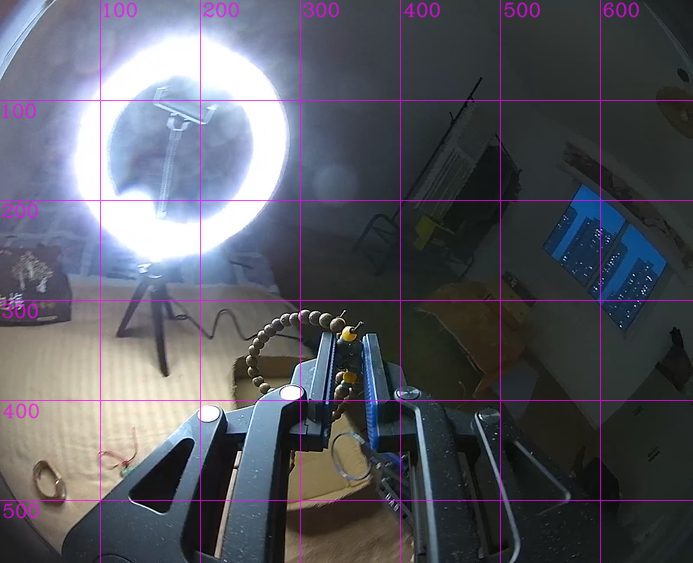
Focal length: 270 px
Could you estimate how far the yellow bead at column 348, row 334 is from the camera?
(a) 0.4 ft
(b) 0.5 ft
a

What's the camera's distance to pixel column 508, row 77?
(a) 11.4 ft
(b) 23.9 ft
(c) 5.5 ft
c

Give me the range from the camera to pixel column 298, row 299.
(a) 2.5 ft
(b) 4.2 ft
b

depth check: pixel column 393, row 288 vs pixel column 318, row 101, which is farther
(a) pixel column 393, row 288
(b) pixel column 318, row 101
a

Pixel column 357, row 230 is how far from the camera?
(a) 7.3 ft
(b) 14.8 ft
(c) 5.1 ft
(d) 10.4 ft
a

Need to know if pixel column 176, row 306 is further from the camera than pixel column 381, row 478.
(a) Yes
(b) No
a

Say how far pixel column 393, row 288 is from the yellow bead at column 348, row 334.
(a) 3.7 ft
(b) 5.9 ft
b

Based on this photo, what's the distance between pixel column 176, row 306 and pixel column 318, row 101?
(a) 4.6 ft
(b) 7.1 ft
a

